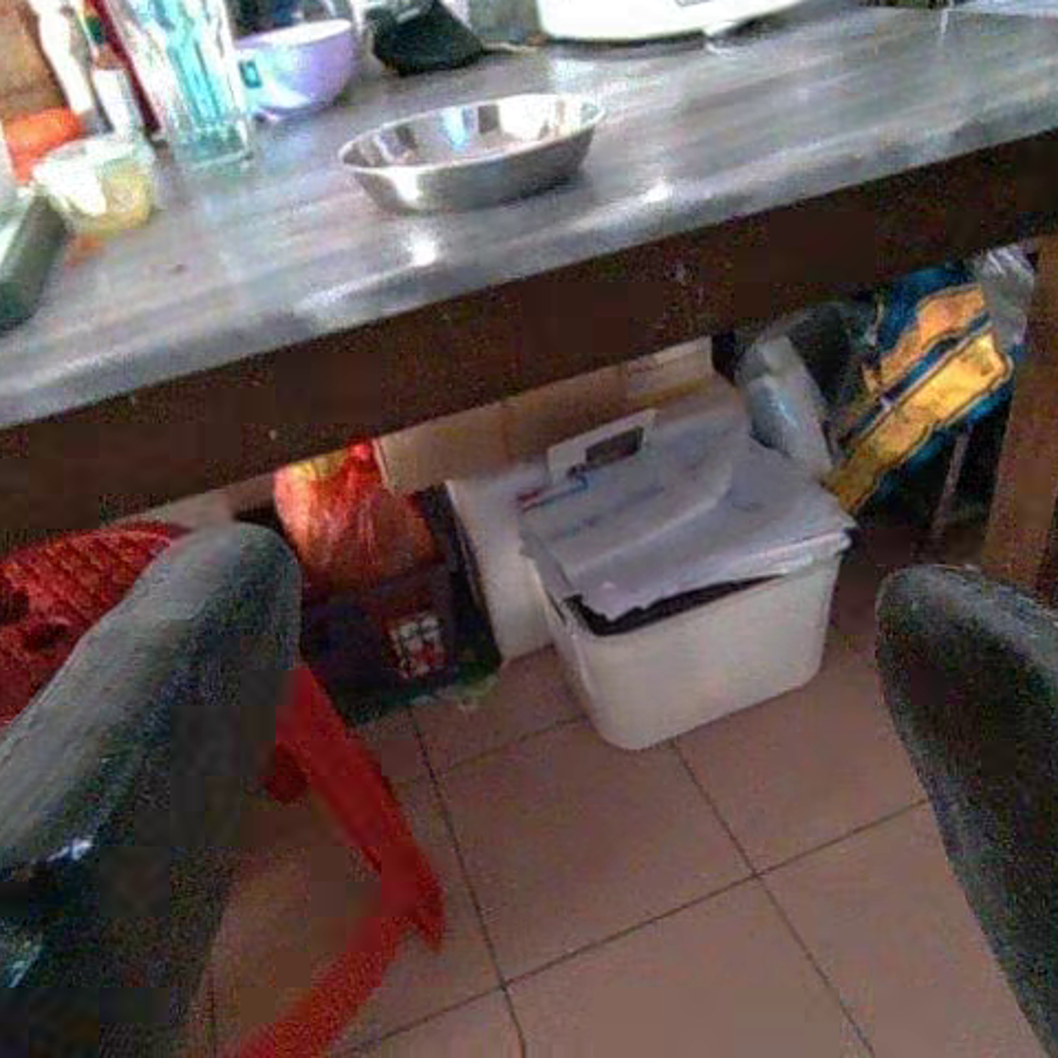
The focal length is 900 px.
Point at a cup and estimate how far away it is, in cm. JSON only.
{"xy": [177, 42], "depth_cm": 62.7}
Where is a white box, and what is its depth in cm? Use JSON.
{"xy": [726, 655], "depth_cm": 100.7}
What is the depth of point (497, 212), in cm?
46.5
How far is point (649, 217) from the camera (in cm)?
43.0
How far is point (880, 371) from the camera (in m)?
0.997
